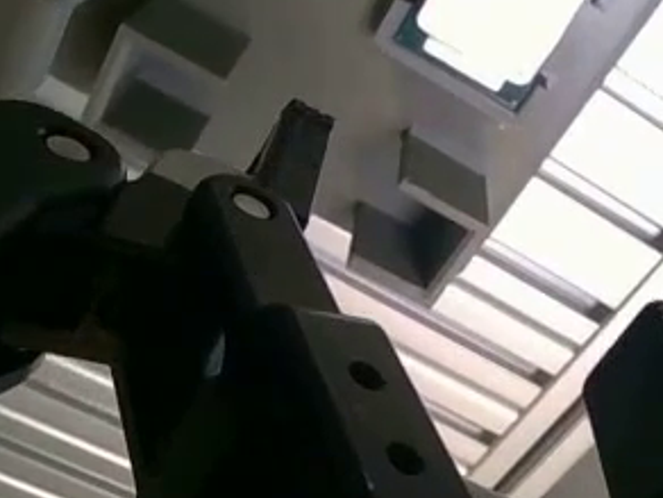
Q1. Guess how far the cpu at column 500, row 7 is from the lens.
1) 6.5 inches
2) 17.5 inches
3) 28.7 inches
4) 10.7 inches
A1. 4

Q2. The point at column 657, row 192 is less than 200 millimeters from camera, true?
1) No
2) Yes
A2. 1

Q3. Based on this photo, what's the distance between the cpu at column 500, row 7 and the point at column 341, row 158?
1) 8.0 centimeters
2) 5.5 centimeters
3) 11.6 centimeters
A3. 1

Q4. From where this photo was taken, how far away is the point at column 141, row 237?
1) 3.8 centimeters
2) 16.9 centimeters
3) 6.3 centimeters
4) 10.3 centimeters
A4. 4

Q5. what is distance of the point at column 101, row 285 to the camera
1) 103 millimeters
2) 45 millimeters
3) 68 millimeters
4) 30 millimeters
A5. 1

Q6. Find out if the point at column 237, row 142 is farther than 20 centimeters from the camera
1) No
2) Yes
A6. 2

